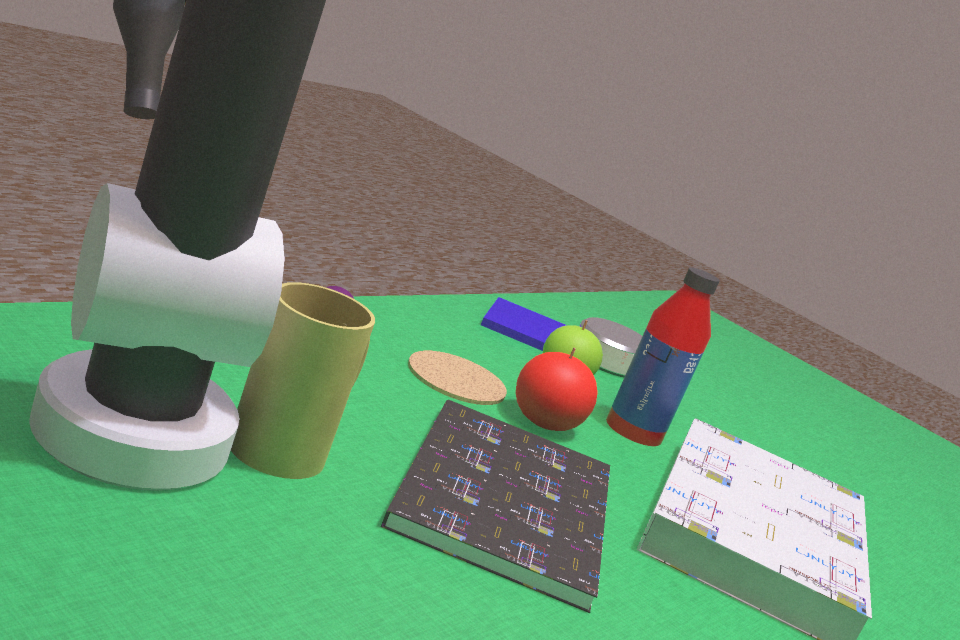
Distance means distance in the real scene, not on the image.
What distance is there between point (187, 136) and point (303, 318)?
14.2cm

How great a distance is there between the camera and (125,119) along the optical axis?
427.9cm

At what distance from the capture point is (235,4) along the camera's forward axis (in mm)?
573

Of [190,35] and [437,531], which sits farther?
[437,531]

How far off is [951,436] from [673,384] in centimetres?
375.0

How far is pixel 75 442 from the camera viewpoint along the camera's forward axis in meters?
0.633

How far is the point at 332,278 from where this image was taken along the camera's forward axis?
11.162 feet

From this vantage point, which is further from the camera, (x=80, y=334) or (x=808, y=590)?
(x=808, y=590)

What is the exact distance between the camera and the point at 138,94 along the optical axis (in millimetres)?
921

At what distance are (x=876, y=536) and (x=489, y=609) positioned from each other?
0.498 metres

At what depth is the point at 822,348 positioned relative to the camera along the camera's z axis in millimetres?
4922

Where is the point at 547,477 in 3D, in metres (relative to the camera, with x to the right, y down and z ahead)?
(0.052, 0.122, 0.836)

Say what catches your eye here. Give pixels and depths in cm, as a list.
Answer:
- bottle [664,362]: 98.2 cm
- tile [519,323]: 118.2 cm

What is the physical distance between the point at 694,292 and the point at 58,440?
0.566 meters

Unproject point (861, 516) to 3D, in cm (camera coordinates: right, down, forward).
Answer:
(33.2, 17.1, 93.9)

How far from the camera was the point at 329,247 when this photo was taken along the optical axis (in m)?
3.687

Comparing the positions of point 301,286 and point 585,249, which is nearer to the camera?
point 301,286

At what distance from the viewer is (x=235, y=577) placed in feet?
1.979
